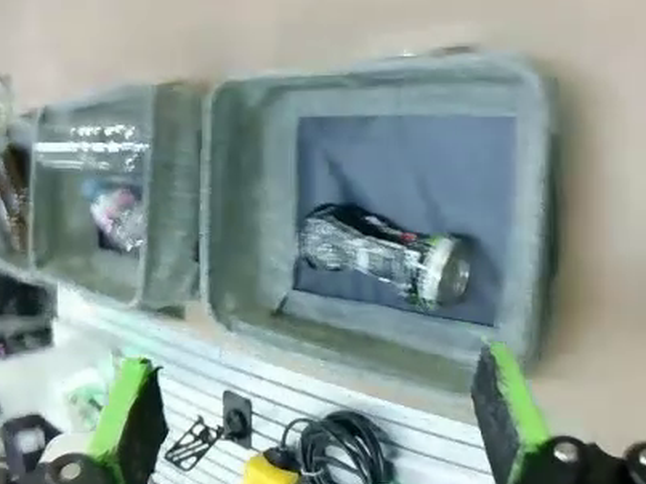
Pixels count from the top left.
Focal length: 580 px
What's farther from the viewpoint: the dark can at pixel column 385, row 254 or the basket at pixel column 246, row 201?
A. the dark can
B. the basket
B
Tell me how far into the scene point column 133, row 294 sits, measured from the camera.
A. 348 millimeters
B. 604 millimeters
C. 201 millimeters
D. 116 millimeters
B
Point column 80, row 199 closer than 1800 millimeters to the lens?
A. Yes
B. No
A
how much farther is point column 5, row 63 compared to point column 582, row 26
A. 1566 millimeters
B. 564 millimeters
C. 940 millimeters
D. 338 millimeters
B
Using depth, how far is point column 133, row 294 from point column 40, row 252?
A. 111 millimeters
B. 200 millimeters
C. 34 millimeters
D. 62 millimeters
B
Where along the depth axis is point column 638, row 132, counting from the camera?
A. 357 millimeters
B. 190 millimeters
A
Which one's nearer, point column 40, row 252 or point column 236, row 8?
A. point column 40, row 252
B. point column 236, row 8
B
